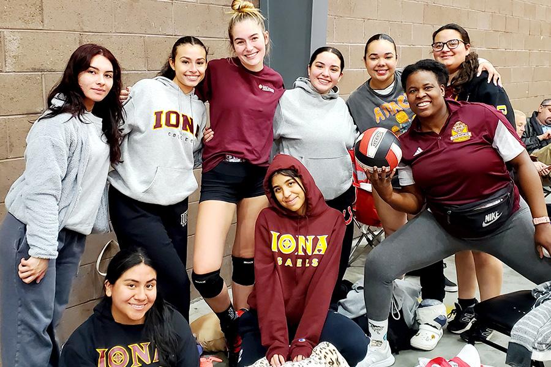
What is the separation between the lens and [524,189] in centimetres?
260

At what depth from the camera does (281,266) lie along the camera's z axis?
2.55 metres

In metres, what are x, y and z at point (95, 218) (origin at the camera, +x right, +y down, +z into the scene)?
(-0.71, 0.14, 2.31)

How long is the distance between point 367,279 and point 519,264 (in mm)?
676

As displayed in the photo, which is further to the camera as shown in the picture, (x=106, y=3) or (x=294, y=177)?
(x=106, y=3)

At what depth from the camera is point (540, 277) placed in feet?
8.46

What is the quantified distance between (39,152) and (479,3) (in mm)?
5274

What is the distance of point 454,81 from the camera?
3174 mm

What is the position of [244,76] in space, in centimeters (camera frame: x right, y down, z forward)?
(-14, -50, 271)

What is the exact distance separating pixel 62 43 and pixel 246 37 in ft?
3.07

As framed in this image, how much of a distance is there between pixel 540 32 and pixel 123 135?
6722 mm

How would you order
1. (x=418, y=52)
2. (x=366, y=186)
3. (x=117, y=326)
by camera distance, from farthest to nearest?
1. (x=418, y=52)
2. (x=366, y=186)
3. (x=117, y=326)

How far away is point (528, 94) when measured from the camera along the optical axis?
730cm

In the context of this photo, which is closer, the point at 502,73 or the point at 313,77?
the point at 313,77

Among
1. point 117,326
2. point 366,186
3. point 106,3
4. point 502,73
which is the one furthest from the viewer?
point 502,73

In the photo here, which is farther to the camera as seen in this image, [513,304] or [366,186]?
[366,186]

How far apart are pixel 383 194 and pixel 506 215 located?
1.78ft

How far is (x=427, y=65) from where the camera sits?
260 centimetres

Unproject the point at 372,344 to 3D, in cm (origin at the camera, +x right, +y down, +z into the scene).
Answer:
(46, 77, 280)

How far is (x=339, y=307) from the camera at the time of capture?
3.11 meters

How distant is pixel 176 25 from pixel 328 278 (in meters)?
1.74

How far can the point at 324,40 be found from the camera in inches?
143

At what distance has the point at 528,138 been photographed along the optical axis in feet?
19.2
